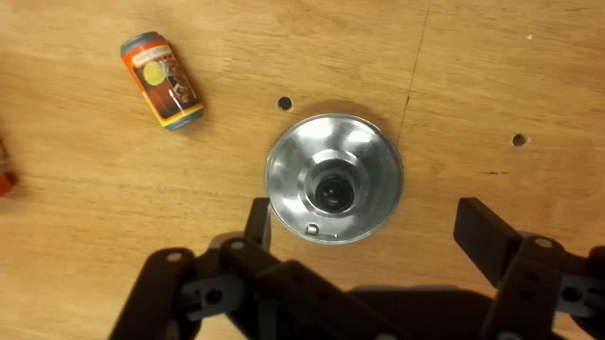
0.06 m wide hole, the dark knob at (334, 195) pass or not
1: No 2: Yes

2

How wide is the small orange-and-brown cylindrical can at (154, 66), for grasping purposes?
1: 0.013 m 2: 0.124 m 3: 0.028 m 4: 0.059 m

3

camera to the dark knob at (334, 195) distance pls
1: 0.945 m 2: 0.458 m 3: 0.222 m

3

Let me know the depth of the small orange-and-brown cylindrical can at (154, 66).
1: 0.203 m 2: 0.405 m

1

